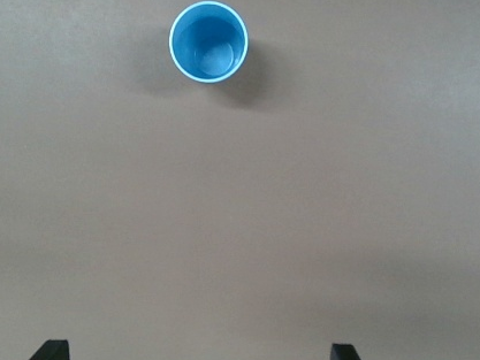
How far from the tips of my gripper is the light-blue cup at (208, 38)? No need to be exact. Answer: 45 centimetres
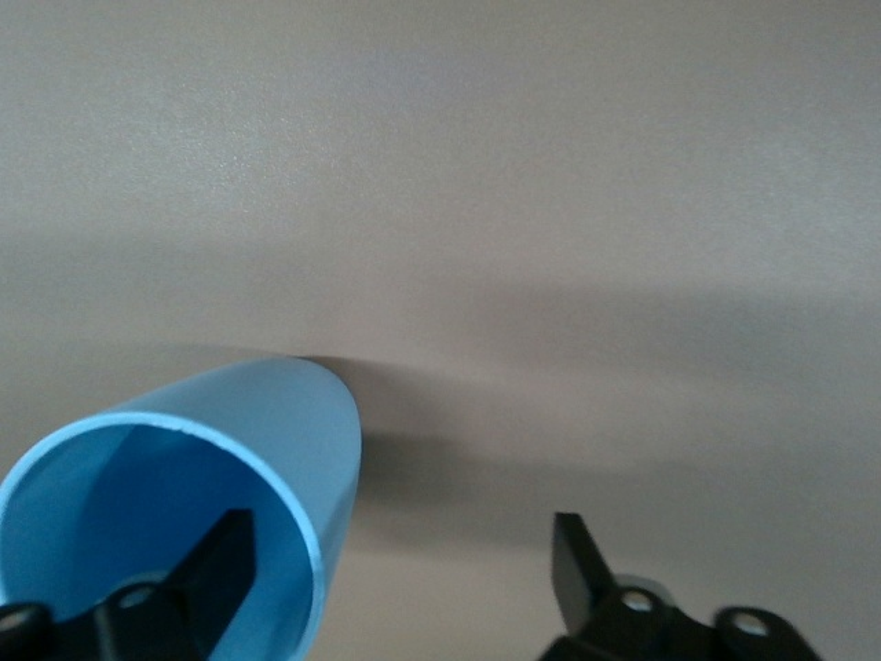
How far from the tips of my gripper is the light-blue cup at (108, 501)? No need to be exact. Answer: 9 centimetres
